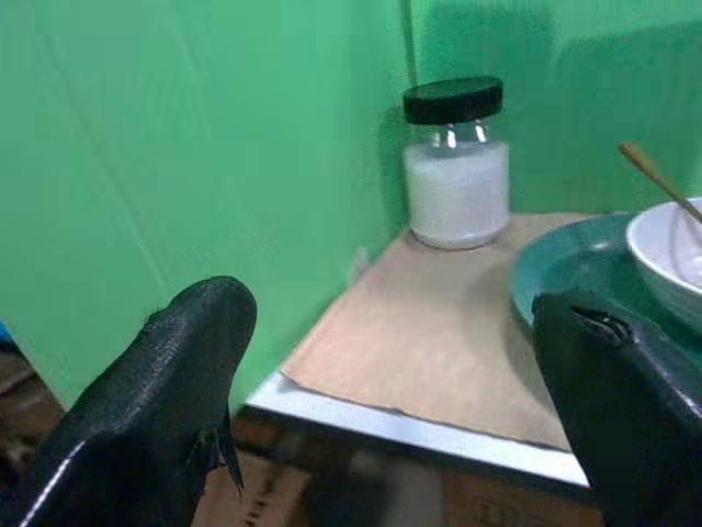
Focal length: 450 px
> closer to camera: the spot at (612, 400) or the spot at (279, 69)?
The spot at (612, 400)
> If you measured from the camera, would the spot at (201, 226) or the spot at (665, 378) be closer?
The spot at (665, 378)
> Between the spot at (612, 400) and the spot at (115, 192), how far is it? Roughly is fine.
About 24 cm
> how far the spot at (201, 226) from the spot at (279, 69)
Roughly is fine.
About 13 cm
